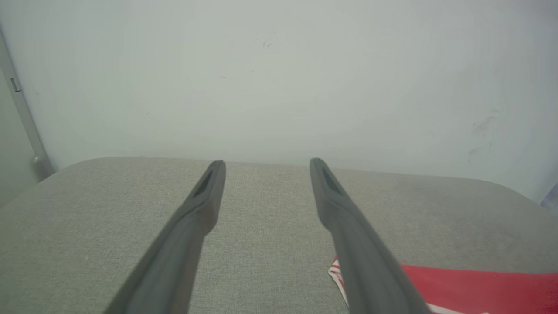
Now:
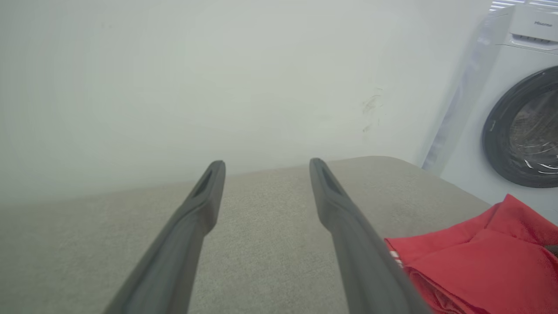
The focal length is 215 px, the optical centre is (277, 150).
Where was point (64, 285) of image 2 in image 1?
[246, 210]
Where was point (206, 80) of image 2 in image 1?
[327, 89]
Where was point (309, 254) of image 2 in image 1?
[410, 238]
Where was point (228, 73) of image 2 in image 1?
[345, 85]
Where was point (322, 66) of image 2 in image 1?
[435, 84]
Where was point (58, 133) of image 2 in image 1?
[221, 118]
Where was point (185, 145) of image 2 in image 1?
[299, 139]
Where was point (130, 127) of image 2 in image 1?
[265, 121]
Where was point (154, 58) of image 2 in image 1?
[294, 71]
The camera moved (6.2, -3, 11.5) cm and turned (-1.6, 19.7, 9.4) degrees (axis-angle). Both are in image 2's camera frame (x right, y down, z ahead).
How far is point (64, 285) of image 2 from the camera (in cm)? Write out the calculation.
Match in image 1: (246, 210)
Lens distortion: too large to triangulate
Estimated depth ≈ 19.5 cm
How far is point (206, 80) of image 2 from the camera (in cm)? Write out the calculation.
Match in image 1: (327, 89)
Lens distortion: small
Without the rotation = (327, 89) rotated by (1.6, -19.7, -9.4) degrees = (241, 82)
Parallax in x = 241 - 206 = 35 px
Pixels from centre = 241 - 277 = -36 px
Depth = (focal length · move right - pixels from centre · move ahead) / parallax = (215 · 6.2 - (-36) · 11.5) / 35 = (1333 - (-414)) / 35 = 1747 / 35 = 49.9 cm
